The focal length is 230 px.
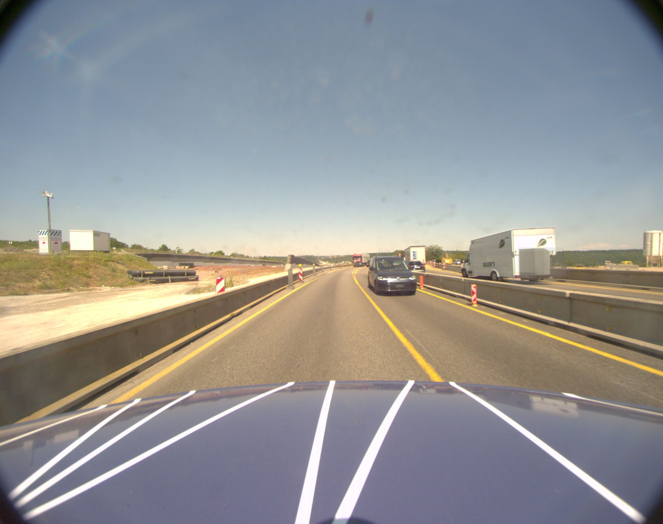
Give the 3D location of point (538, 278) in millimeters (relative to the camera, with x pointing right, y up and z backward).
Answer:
(10445, -724, -11845)

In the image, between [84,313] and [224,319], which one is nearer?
[224,319]

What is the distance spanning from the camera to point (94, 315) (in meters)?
8.71

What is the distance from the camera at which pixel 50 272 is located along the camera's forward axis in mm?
18737

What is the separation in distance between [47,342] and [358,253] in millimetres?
67513

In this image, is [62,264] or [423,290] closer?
[423,290]

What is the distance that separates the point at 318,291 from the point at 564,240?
12.8 metres

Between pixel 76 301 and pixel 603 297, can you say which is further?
pixel 76 301

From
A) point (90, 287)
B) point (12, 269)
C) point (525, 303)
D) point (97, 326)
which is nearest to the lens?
point (525, 303)

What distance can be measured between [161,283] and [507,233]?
33.2 meters

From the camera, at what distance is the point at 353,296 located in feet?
36.8

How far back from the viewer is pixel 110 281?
21.9 meters

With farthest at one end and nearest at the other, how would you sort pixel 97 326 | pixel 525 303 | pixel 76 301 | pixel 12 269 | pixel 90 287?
pixel 90 287, pixel 12 269, pixel 76 301, pixel 97 326, pixel 525 303

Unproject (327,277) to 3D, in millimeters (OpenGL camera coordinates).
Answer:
(-569, -1398, -24519)

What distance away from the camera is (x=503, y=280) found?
1350 centimetres

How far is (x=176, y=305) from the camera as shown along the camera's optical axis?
1031 cm

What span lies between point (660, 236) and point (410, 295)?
7479cm

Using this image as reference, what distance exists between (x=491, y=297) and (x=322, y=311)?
5.35 metres

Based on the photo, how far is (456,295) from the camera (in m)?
9.26

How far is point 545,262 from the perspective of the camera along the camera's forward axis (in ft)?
38.5

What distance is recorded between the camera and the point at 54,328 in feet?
22.9

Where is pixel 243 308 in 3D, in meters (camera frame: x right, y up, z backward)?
(-2.96, -1.46, -7.76)

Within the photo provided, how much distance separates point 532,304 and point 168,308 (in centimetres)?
1220
